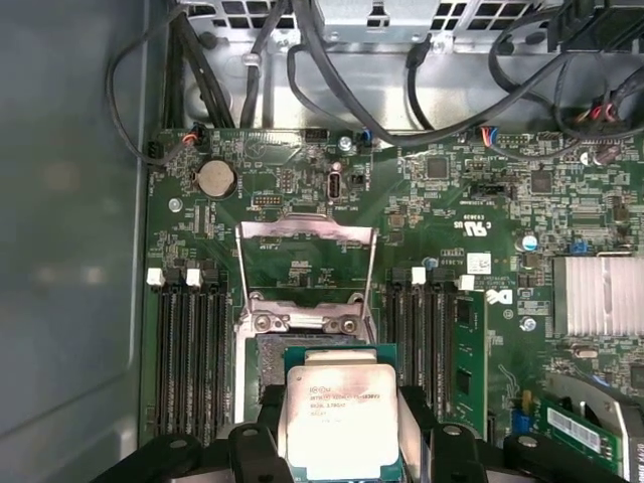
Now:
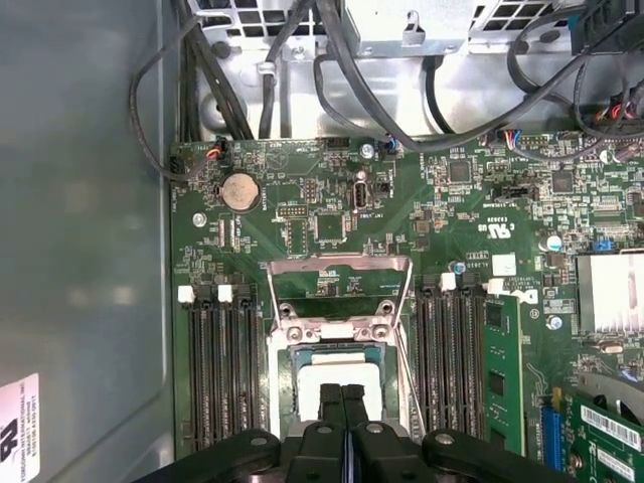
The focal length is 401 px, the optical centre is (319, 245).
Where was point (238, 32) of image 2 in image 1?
[224, 23]
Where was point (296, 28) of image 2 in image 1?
[279, 20]
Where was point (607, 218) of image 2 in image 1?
[586, 221]
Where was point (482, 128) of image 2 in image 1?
[460, 124]
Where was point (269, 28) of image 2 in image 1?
[253, 20]
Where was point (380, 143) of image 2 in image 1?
[358, 135]
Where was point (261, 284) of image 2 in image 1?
[232, 271]
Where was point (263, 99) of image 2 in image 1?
[246, 90]
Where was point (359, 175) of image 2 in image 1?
[335, 166]
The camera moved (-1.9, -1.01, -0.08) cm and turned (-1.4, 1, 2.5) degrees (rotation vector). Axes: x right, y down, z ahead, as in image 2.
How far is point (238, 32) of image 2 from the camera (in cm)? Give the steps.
Same point in image 1: (224, 23)
Lens distortion: small
With the camera's turn undone = (224, 23) rotated by (1.4, -1, -2.5) degrees = (205, 14)
Disparity in x = 205 − 238 = -33 px
Pixels from centre = 205 − 319 = -114 px
Depth = (focal length × move right − pixels from centre × move ahead) / disparity = (401 × (-1.9) − (-114) × (-0.08)) / (-33) = (-761.9 − 9.12) / (-33) = -771.02 / (-33) = 23.4 cm
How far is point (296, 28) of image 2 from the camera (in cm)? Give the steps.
Same point in image 1: (279, 20)
Lens distortion: small
With the camera's turn undone = (279, 20) rotated by (1.4, -1, -2.5) degrees = (261, 9)
Disparity in x = 261 − 296 = -35 px
Pixels from centre = 261 − 319 = -58 px
Depth = (focal length × move right − pixels from centre × move ahead) / disparity = (401 × (-1.9) − (-58) × (-0.08)) / (-35) = (-761.9 − 4.64) / (-35) = -766.54 / (-35) = 21.9 cm
